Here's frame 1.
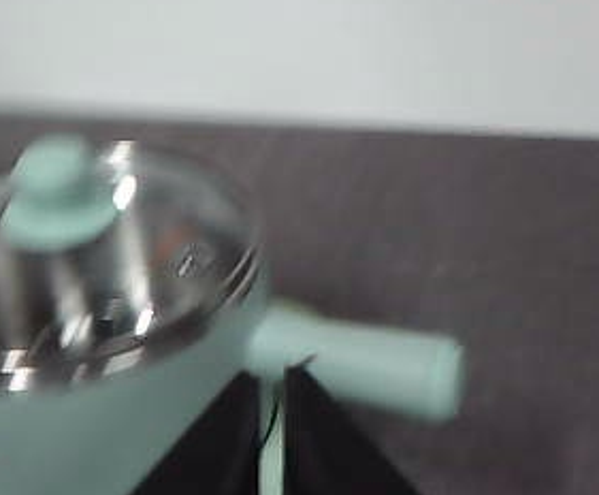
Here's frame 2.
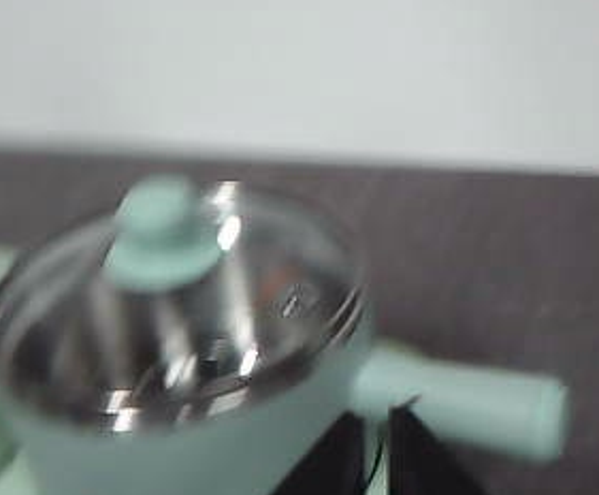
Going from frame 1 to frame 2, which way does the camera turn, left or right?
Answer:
Left.
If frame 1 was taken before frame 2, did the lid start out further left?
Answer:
Yes.
